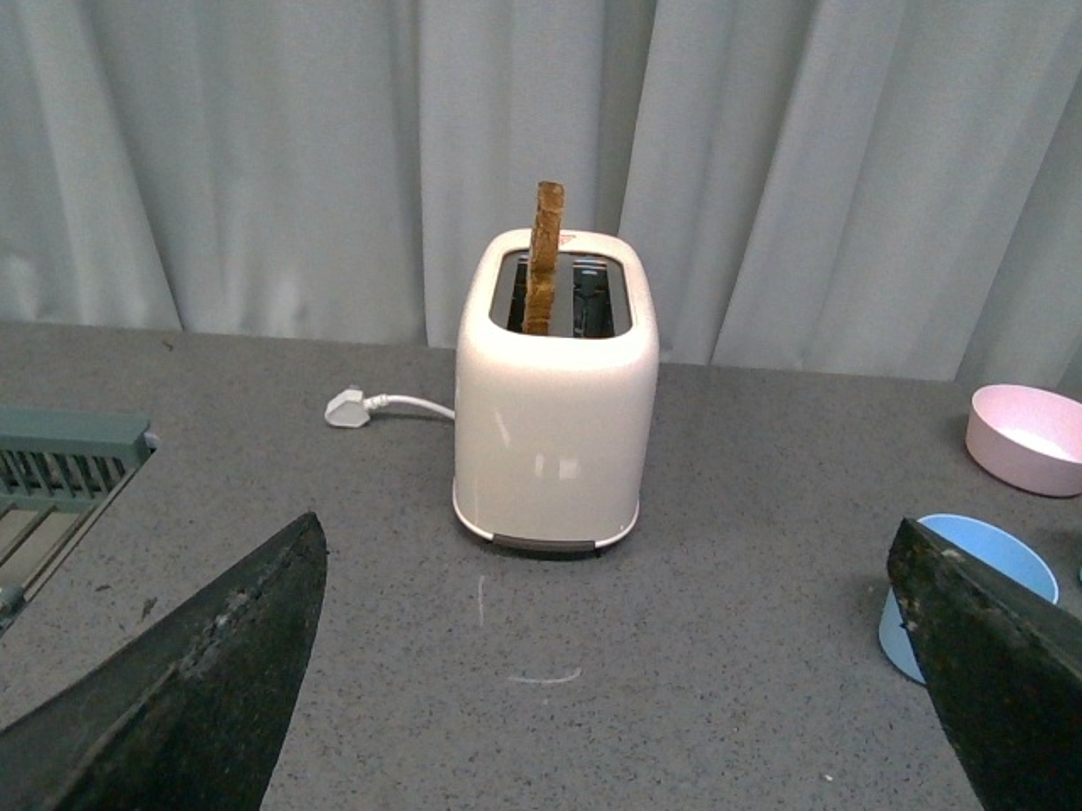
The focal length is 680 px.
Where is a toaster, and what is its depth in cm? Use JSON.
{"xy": [553, 406], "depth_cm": 40.5}
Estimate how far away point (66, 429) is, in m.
0.57
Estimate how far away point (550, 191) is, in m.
0.41
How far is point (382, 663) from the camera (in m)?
0.40
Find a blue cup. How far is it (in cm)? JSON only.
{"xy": [986, 541], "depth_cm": 40.5}
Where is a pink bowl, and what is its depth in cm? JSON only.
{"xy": [1045, 460], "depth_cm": 55.2}
